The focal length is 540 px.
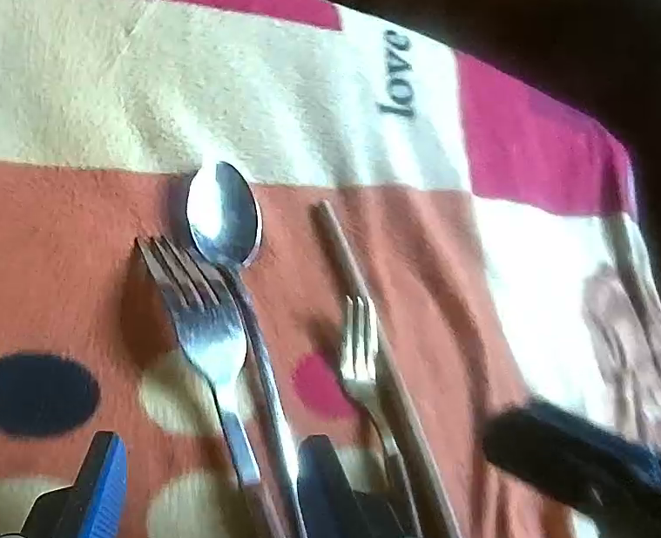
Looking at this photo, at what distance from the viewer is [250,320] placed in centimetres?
18.4

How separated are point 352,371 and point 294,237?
6.0cm

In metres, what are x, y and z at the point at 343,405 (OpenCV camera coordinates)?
(0.005, 0.048, 0.188)

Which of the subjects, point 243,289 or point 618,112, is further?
point 618,112

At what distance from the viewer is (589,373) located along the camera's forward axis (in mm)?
290

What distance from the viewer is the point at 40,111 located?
0.582 ft

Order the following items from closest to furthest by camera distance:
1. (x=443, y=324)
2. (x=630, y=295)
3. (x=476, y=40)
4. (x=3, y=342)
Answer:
(x=3, y=342) < (x=443, y=324) < (x=630, y=295) < (x=476, y=40)

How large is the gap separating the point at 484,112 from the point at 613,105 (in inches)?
25.95

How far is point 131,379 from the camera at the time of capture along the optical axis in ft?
0.50

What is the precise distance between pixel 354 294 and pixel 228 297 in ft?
0.19

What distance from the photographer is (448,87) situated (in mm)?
300

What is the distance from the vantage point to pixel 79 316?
0.15 metres

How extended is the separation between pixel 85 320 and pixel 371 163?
157 millimetres

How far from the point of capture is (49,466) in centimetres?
12.3

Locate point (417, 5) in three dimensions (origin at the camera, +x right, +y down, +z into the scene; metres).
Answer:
(0.135, -0.358, 0.671)

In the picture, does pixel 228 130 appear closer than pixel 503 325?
Yes

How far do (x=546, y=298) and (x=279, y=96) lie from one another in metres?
0.19

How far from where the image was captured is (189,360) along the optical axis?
15.9 cm

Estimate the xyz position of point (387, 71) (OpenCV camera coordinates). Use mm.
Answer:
(34, -105, 274)

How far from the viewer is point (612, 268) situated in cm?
37.7

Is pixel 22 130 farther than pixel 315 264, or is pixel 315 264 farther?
pixel 315 264

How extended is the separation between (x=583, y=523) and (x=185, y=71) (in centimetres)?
27.4

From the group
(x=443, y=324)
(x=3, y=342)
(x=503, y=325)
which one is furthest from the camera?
(x=503, y=325)
